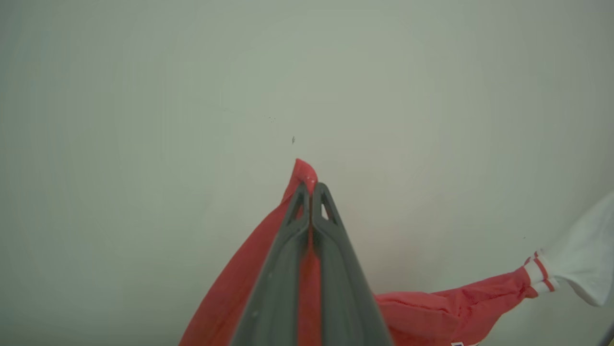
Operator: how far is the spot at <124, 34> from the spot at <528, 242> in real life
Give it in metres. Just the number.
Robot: 0.760
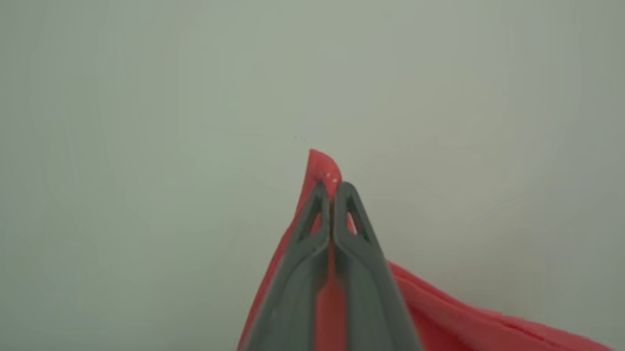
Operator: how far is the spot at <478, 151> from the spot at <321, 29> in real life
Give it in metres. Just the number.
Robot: 0.211
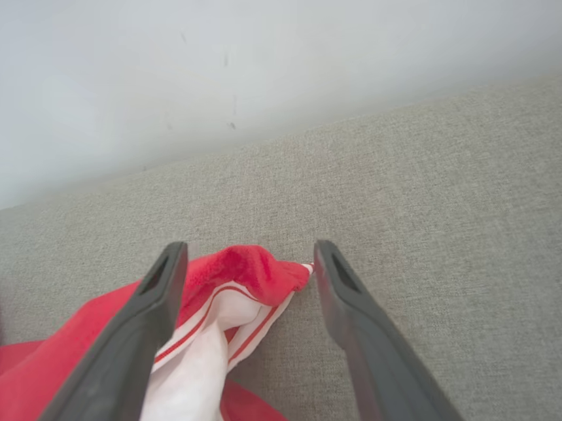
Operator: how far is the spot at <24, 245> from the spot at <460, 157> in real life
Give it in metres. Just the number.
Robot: 0.396
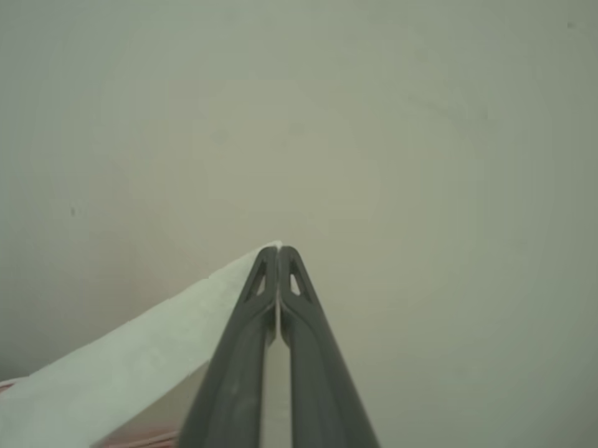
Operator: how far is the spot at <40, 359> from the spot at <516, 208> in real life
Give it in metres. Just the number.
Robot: 0.721
